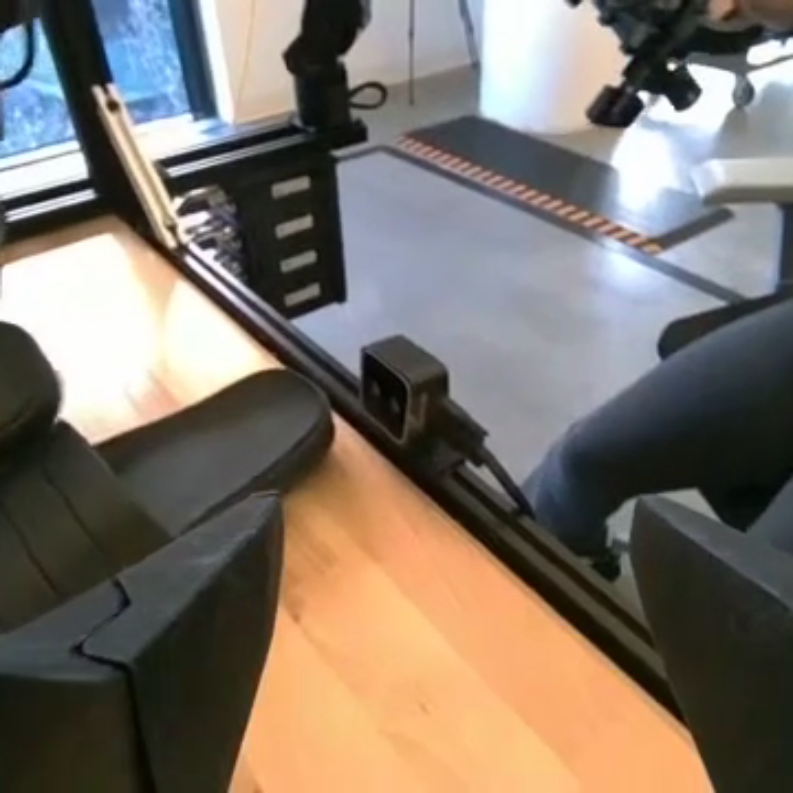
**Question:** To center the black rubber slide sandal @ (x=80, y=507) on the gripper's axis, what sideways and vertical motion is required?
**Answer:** Left: 14.5 centimetres, then down: 8.8 centimetres

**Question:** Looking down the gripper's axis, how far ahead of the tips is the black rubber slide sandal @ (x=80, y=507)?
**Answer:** About 16.9 centimetres

